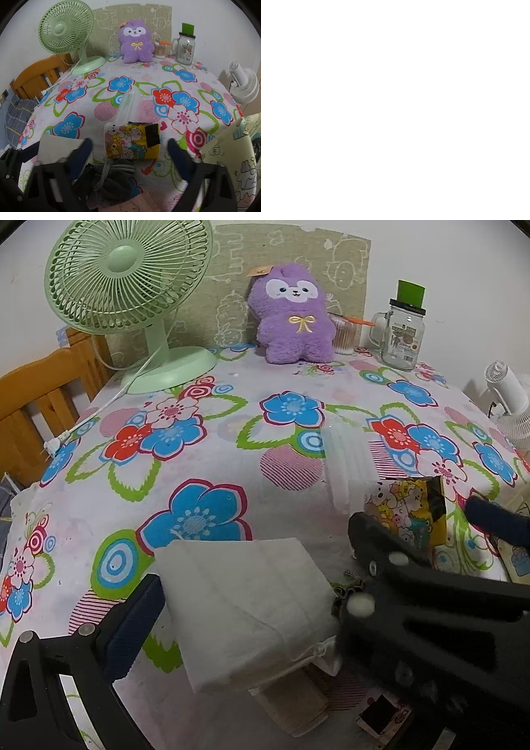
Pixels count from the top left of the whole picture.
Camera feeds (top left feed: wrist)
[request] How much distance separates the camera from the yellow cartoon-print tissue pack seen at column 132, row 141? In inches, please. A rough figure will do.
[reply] 5 inches.
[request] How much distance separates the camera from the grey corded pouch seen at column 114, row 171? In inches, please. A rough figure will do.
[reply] 4 inches.
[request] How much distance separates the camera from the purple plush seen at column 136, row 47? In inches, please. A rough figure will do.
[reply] 13 inches.
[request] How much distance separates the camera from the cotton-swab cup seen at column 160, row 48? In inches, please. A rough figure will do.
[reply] 14 inches.
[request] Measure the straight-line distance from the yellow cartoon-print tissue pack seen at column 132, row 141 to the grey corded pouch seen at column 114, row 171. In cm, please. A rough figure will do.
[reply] 4 centimeters.
